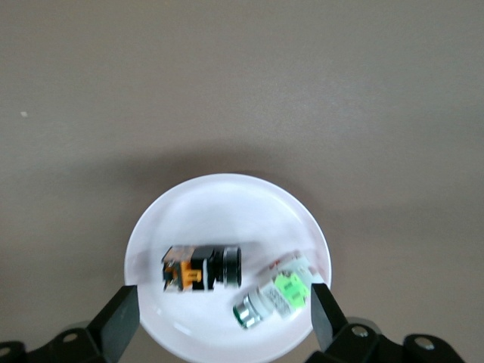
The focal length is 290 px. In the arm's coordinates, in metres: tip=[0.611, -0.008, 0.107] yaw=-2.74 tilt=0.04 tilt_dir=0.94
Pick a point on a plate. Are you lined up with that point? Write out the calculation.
Plate: pixel (244, 211)
Spot straight below the gripper: (235, 231)
Offset right in the image: about 0.009 m
Offset up in the image: about 0.019 m
Image right, in the arm's axes = (cos(yaw), sin(yaw)) = (cos(-2.74), sin(-2.74)) = (-0.920, -0.391)
Image up, in the arm's axes = (-sin(yaw), cos(yaw)) = (0.391, -0.920)
Move = offset right * image right + offset up * image up = 0.009 * (-0.920, -0.391) + 0.019 * (0.391, -0.920) = (-0.001, -0.021) m
New position = tip + move = (0.611, -0.008) + (-0.001, -0.021) = (0.610, -0.029) m
Length of the move = sqrt((-0.001)^2 + (-0.021)^2) = 0.021 m
Lined up (within 0.02 m)? 0.021 >= 0.02, so no
